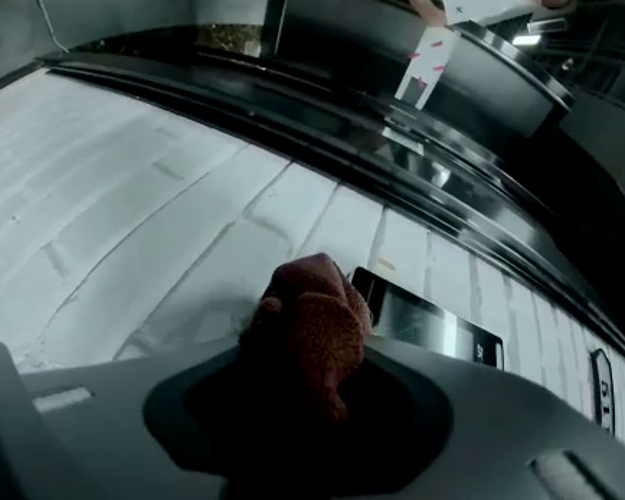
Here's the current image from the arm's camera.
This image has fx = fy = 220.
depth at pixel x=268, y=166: 23.2 cm
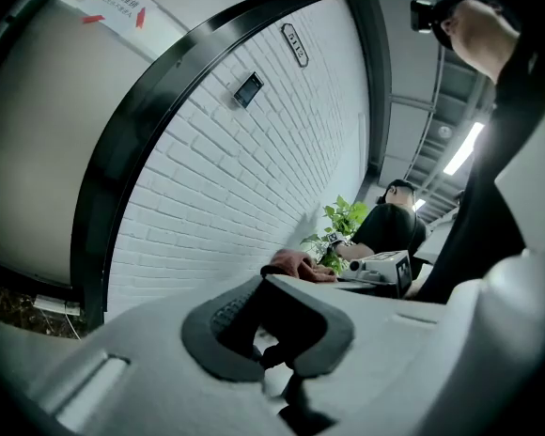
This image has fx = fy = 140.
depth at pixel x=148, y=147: 29.5 cm
